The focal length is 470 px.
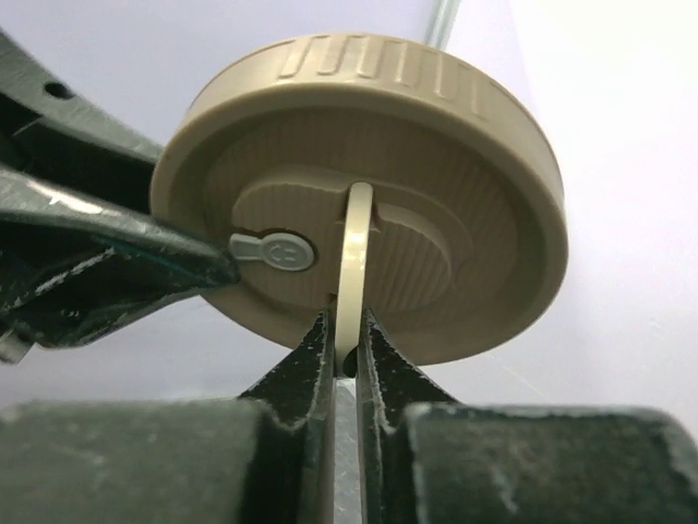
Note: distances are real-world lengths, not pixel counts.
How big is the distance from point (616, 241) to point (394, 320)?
0.509 m

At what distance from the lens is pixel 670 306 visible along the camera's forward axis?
518mm

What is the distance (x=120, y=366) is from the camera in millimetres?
783

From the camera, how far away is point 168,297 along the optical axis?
15.2 cm

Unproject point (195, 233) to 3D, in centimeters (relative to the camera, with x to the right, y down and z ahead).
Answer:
(-4.8, -0.9, 14.8)

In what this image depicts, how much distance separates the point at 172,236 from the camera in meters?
0.132

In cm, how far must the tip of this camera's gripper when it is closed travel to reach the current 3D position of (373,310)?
1.8

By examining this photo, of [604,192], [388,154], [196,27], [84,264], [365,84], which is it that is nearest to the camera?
[365,84]

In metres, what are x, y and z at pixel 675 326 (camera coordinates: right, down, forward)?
(0.360, 0.072, 0.513)

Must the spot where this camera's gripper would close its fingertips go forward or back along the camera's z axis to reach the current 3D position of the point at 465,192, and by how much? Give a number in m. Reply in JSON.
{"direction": "back", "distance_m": 0.025}

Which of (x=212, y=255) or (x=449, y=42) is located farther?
(x=449, y=42)

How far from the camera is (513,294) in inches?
5.79

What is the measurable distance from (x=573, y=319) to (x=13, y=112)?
2.042 feet

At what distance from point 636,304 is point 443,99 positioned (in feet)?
1.821

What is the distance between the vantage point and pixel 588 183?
1.971ft

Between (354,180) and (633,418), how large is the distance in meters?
0.099

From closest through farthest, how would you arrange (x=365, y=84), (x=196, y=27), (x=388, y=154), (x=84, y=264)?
(x=365, y=84) < (x=388, y=154) < (x=84, y=264) < (x=196, y=27)

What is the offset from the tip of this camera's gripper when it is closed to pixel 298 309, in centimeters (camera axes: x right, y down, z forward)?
(-1.7, 0.0, 1.8)

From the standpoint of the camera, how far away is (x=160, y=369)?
32.39 inches

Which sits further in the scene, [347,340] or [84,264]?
[84,264]

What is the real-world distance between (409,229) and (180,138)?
64 millimetres

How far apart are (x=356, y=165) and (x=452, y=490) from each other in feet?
0.331

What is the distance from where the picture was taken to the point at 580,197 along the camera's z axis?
23.97 inches

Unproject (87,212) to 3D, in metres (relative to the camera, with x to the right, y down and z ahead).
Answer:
(-0.072, -0.014, 0.130)

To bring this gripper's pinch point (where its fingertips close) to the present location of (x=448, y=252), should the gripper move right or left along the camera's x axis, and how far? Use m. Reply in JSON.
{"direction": "right", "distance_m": 0.030}

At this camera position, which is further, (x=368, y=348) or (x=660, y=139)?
(x=660, y=139)

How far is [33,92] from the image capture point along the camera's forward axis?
0.150 meters
